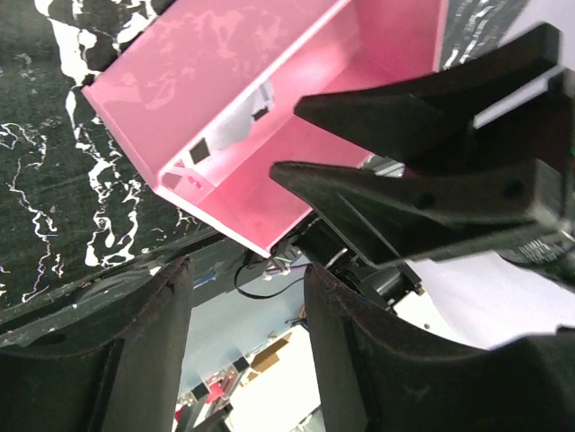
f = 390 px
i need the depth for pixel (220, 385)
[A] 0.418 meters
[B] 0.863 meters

[B] 0.863 meters

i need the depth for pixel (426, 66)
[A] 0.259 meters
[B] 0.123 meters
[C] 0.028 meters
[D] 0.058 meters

[A] 0.259 meters

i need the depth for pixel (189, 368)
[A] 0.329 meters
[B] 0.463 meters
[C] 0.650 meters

[C] 0.650 meters

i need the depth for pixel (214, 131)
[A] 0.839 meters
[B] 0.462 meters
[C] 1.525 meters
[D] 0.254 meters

[D] 0.254 meters

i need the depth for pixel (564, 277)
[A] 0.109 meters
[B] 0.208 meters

[B] 0.208 meters

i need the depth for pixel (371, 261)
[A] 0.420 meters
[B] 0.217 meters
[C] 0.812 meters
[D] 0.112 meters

[B] 0.217 meters

